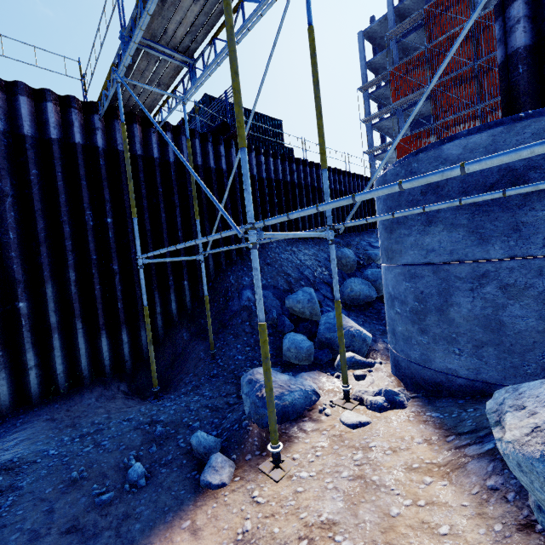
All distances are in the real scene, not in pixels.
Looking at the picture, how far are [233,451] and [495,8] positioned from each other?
976 centimetres

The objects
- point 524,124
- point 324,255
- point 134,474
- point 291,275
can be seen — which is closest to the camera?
point 524,124

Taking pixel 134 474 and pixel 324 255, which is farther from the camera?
pixel 324 255

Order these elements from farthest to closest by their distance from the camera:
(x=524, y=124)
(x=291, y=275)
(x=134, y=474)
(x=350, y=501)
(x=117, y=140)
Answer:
(x=291, y=275) → (x=117, y=140) → (x=134, y=474) → (x=524, y=124) → (x=350, y=501)

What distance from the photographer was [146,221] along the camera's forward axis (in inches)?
324

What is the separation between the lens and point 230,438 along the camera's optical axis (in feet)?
12.9

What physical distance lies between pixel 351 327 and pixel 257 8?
629 centimetres

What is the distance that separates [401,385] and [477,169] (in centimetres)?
393

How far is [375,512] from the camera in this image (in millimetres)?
2141

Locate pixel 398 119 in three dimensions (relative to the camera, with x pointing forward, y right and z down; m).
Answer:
(32.69, 15.07, -18.34)

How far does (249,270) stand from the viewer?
10039 millimetres

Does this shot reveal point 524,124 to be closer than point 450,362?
Yes

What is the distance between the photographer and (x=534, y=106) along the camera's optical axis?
209 inches

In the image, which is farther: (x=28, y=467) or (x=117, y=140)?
(x=117, y=140)

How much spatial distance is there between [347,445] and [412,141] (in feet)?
115

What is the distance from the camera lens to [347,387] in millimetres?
4105

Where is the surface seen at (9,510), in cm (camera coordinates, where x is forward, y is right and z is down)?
(339, -327, 296)

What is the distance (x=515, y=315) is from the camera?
3137 mm

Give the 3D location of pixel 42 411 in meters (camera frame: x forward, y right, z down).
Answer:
(6.09, -5.14, 3.11)

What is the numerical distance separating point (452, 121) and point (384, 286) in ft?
105

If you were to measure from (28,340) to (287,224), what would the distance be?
9681 millimetres

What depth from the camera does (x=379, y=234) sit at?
16.1ft

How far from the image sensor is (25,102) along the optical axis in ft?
21.3
